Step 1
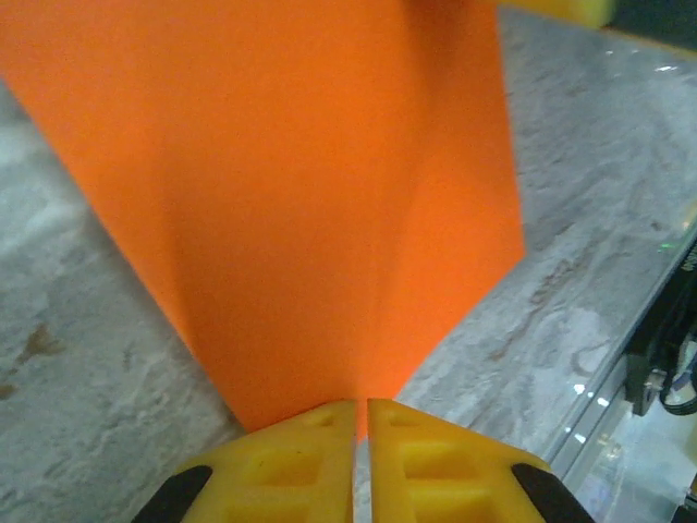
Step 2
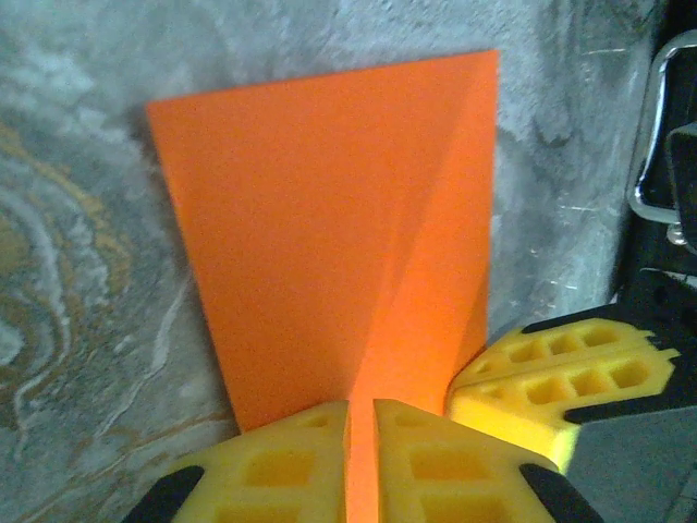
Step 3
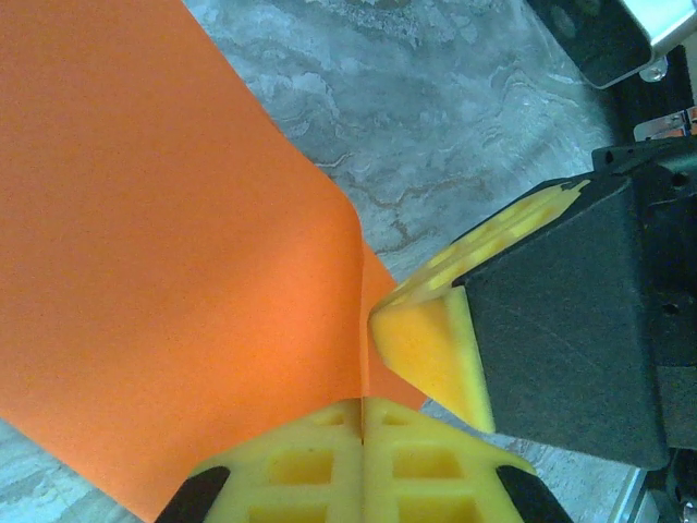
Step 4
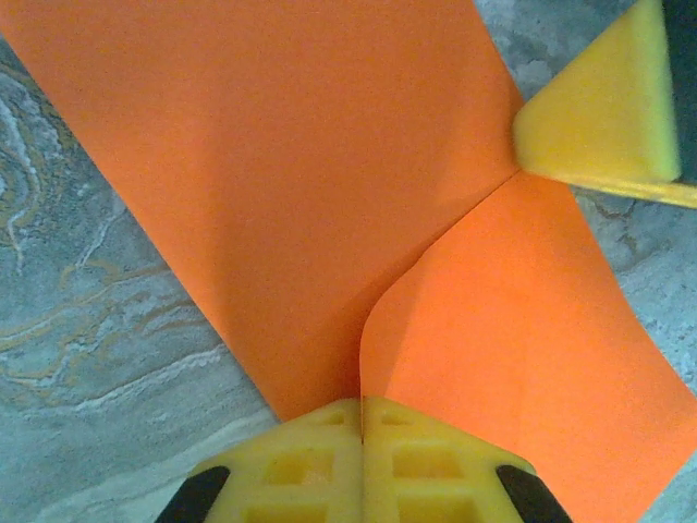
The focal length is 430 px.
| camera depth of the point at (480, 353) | 0.106 metres |
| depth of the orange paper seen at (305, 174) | 0.092 metres |
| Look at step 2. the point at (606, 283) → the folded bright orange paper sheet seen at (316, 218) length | 0.281 metres |
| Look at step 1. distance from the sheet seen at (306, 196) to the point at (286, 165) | 0.007 metres |
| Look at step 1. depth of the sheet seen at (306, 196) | 0.079 metres |
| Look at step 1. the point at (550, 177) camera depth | 0.138 metres |
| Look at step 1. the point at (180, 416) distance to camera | 0.074 metres |
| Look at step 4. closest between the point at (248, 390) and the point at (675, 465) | The point at (248, 390) |
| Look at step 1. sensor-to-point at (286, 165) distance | 0.075 metres |
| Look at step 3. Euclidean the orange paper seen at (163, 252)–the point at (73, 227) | 0.020 metres |
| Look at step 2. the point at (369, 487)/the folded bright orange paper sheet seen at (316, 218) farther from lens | The point at (369, 487) |
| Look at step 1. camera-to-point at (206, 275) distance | 0.070 metres |
